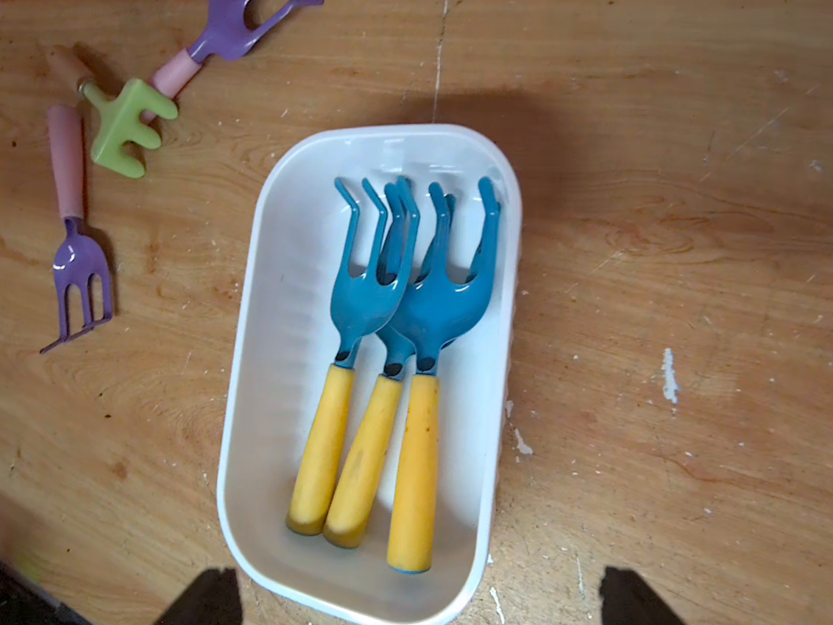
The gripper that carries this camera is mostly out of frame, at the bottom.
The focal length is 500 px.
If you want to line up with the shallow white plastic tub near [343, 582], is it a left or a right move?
left
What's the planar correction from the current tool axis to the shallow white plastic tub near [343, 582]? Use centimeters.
left: 5.0 cm; down: 15.9 cm
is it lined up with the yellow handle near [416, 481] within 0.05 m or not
no
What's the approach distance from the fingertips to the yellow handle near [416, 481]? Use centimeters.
14.9 cm
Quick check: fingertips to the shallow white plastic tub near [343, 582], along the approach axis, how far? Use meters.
0.124 m
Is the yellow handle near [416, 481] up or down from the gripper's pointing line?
down
